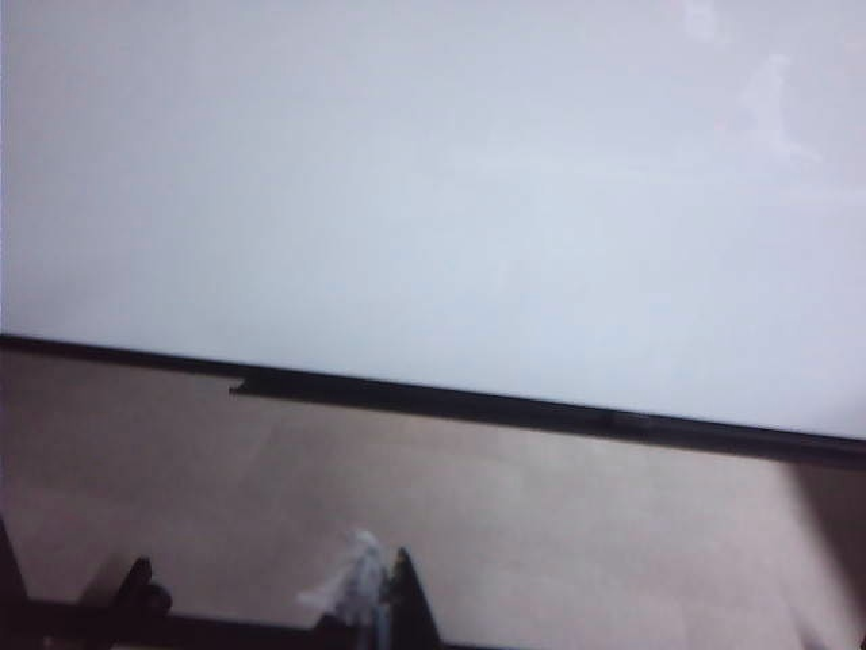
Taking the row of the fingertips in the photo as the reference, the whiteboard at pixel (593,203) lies above it.
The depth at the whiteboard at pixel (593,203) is 441 mm.
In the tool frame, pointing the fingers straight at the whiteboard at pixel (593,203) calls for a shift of 112 mm to the right and 57 mm down.
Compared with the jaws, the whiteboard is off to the right.
